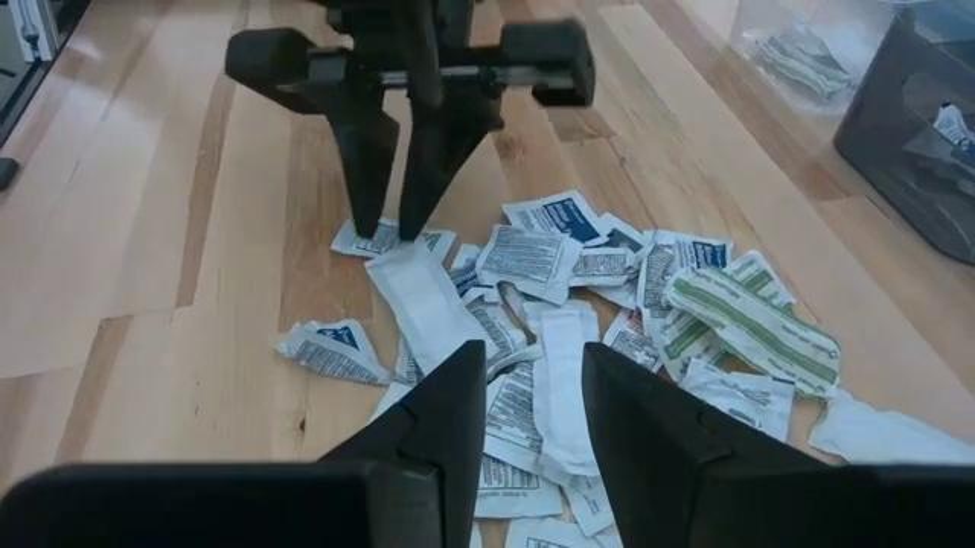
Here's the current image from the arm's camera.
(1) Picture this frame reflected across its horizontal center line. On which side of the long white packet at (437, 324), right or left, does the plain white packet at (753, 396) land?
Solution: right
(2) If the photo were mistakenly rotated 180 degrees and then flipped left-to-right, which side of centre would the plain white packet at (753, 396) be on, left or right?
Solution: right
